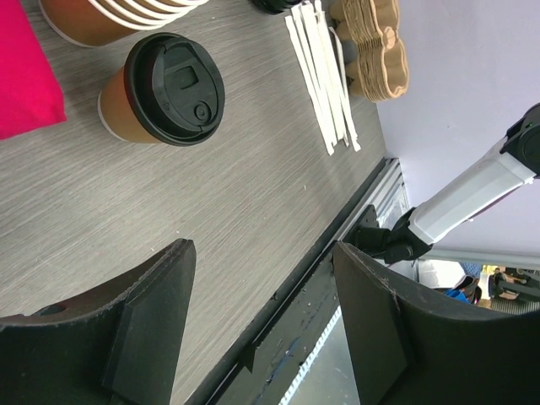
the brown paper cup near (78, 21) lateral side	left
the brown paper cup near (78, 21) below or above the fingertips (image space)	above
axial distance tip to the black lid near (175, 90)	14.5 centimetres
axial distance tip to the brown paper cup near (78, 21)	18.4 centimetres
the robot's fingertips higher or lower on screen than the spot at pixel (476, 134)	lower
